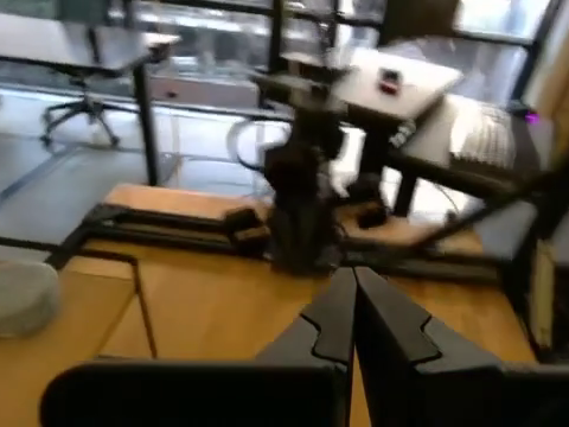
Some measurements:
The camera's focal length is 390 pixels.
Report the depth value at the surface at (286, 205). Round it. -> About 42 centimeters.
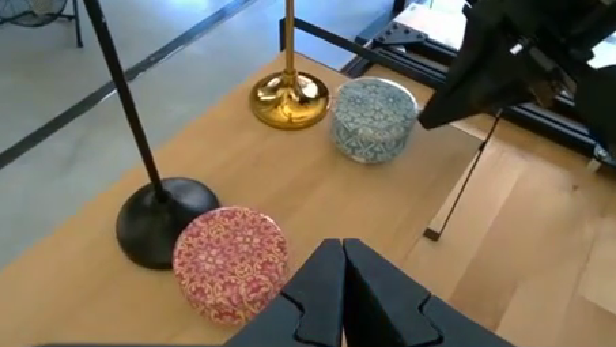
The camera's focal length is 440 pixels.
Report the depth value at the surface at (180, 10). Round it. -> About 219 centimeters.
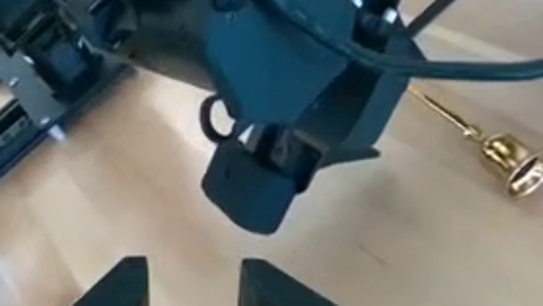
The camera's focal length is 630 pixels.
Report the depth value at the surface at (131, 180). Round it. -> About 52 centimeters.
